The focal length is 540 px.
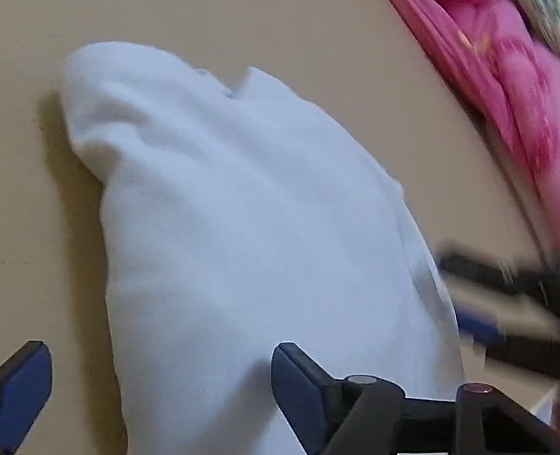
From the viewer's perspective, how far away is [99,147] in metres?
0.178

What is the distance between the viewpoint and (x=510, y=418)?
0.090 meters

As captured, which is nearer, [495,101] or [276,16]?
[276,16]

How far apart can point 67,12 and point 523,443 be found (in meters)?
0.270

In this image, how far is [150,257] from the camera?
16.3 centimetres

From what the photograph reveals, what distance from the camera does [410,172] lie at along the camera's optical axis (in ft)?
1.707

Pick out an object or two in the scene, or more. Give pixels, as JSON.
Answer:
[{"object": "white garment", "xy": [253, 247]}]

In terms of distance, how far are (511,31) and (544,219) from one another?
1.272 feet

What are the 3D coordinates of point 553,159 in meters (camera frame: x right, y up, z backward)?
(0.508, 0.121, -0.884)

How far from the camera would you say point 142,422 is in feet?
0.492

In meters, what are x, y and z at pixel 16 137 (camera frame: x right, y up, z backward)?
(-0.102, 0.036, -0.189)

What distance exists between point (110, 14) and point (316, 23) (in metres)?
0.302

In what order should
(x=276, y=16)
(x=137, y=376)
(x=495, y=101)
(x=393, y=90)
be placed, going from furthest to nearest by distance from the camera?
(x=495, y=101) > (x=393, y=90) > (x=276, y=16) > (x=137, y=376)

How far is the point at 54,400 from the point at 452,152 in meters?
0.649

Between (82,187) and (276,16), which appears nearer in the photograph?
(82,187)

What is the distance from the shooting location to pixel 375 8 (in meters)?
0.813

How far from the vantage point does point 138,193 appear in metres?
0.171

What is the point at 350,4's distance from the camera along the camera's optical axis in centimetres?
70.0
